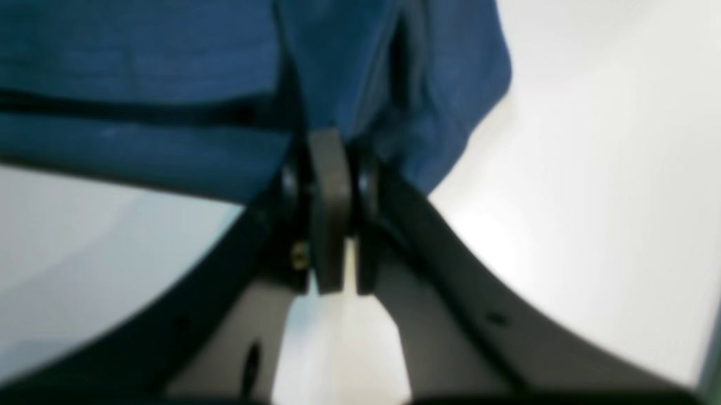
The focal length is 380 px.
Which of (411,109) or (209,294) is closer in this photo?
(209,294)

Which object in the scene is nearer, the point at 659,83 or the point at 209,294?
the point at 209,294

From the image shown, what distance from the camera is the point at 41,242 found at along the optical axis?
101mm

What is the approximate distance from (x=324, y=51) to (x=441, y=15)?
38 millimetres

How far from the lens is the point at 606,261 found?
144 mm

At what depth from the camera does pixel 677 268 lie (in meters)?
0.152

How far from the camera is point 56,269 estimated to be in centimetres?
10.3

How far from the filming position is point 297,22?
11.3 cm

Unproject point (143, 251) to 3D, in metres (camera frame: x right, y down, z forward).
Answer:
(-0.063, 0.014, 0.107)

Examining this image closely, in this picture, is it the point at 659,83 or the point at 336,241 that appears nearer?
the point at 336,241

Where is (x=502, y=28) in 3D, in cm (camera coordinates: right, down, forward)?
(4.6, -5.7, 12.5)

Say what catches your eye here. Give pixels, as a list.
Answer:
- cloth (175,44)

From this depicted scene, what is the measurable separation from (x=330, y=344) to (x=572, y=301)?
0.292ft

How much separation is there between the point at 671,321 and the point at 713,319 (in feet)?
0.068

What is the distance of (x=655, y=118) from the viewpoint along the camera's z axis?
0.468ft

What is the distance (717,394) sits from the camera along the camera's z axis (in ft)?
0.524

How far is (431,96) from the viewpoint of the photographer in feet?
0.383

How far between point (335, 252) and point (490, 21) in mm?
88
